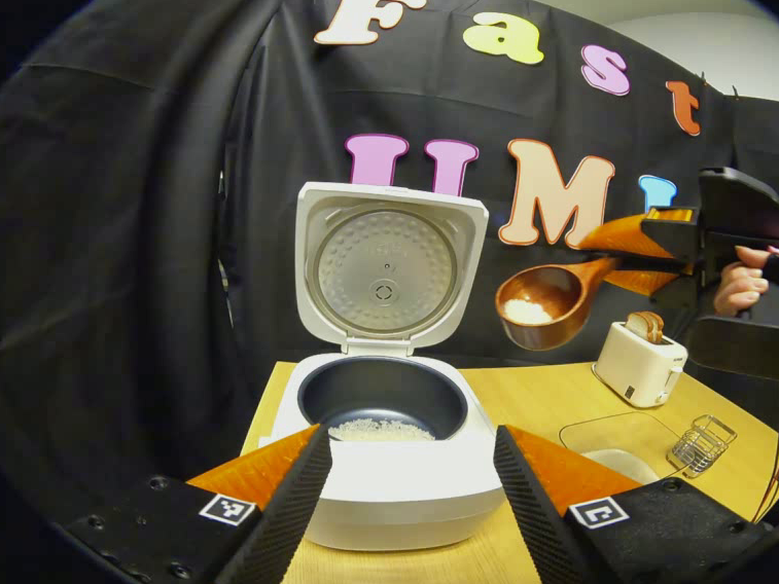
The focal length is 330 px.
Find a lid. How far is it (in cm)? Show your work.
Pixel: (388, 239)
Endpoints: (295, 264), (473, 277)
Apparent span = √((473 - 295)² + (277 - 264)²) = 178 px
Physical span ≈ 22.5 cm
Depth = focal length × physical span / apparent span = 330 × 22.5 / 178 = 41.7 cm
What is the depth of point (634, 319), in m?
0.641
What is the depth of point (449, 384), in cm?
39.9
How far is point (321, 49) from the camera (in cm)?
59.3
